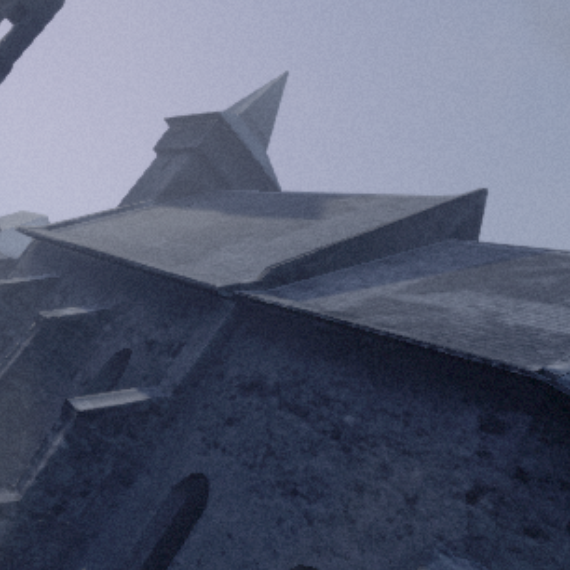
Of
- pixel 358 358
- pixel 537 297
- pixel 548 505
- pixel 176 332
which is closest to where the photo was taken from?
pixel 548 505

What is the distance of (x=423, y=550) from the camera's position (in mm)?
6504

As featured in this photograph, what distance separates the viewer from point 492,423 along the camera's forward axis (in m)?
7.01

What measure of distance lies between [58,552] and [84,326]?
5.59 m

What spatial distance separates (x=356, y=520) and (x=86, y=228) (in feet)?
53.9

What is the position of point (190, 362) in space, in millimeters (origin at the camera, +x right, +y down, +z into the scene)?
(-1752, 1482, 10900)

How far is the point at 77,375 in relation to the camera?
43.5 feet

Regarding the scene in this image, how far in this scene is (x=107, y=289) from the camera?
1512cm

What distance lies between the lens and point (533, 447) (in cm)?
665

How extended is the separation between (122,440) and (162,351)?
6.98 feet

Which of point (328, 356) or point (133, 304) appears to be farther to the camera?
point (133, 304)

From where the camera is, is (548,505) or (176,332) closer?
(548,505)

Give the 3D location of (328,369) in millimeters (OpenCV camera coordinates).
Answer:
(671, 1361, 9184)

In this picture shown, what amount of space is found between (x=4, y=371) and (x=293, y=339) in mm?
7097

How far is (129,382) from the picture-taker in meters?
11.7

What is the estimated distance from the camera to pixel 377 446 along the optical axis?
7.77 meters

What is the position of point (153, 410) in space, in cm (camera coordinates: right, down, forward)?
(-238, 231, 1050)

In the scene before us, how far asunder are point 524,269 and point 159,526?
320 inches

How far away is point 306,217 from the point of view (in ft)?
54.7

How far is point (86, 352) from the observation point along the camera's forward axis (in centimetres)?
1366

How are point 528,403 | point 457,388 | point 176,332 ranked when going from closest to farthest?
point 528,403
point 457,388
point 176,332

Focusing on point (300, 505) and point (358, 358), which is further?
point (358, 358)

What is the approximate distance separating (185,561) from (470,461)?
4488 mm
